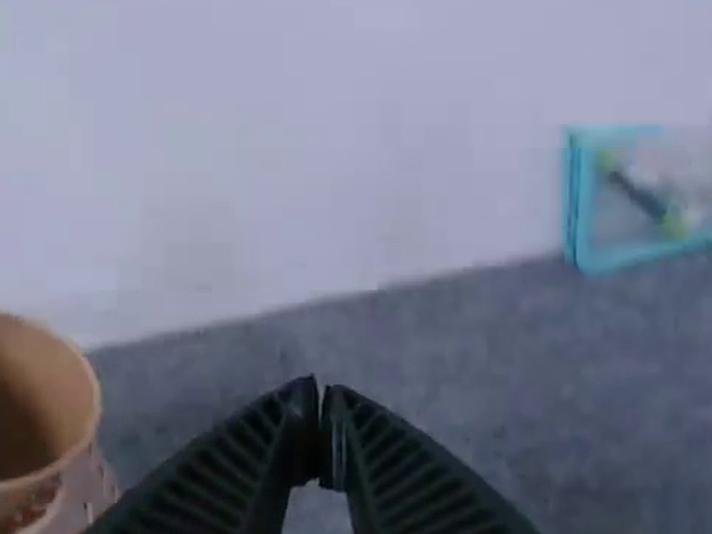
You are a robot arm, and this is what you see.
Along the viewing direction, how far away is the turquoise box at 689,194 in metres?
0.544
So how much further back is the point at 42,76 than the point at 154,488, then in metres?
0.298
please estimate depth for the point at 209,360
Report lengths in metres.
0.512
Which is closest to the camera between the point at 589,488 and the point at 461,394?
point at 589,488
Checking: how far is the point at 190,228 from my camera right now in metres?
0.482
